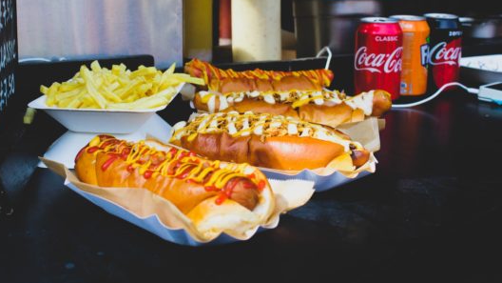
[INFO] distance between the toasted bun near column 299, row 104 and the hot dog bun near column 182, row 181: 13.7in
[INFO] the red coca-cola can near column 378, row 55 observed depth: 51.0in
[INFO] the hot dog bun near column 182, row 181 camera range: 33.8in
